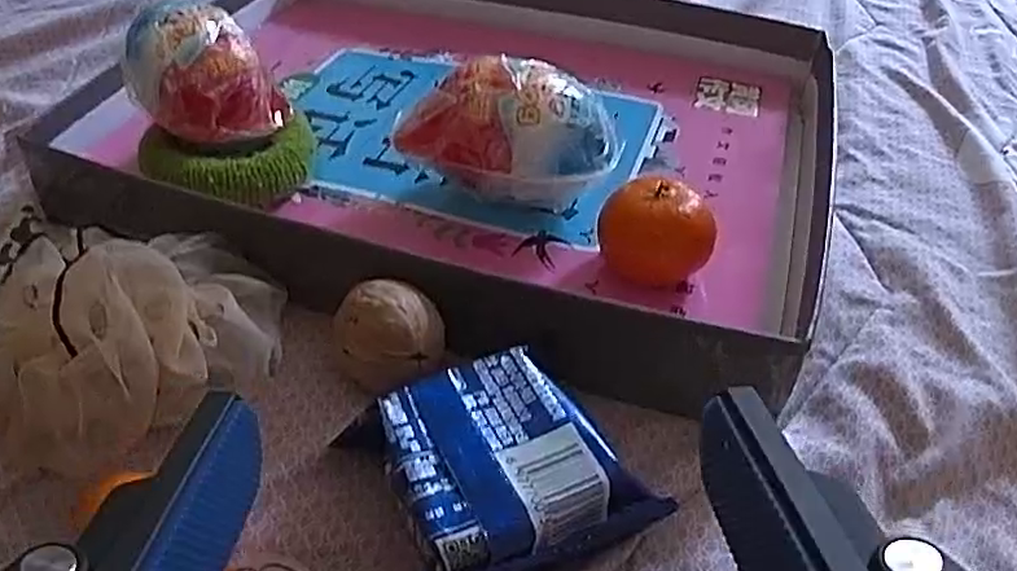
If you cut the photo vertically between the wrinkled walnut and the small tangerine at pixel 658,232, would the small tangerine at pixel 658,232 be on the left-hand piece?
no
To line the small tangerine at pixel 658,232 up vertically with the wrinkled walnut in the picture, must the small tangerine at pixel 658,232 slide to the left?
yes
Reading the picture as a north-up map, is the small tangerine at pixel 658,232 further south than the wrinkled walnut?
no
